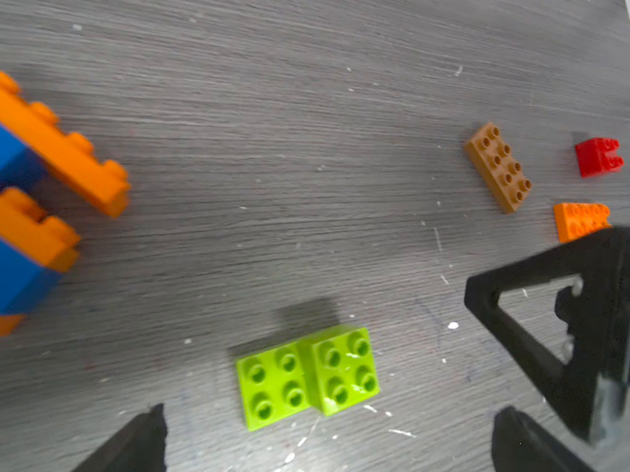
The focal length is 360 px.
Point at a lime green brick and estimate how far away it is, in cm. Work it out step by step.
Location: (306, 376)
Edge pixels: (240, 389), (374, 362)
Span in the image = √((374 − 240)² + (389 − 362)²) = 137 px
True span ≈ 6.6 cm
Distance from the camera = focal length × true span / span in the image = 360 × 6.6 / 137 = 17.3 cm
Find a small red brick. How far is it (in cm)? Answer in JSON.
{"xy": [599, 157], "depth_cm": 33.4}
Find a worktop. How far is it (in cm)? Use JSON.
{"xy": [301, 66], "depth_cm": 22.5}
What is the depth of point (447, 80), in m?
0.28
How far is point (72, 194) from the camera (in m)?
0.16
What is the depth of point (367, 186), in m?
0.23
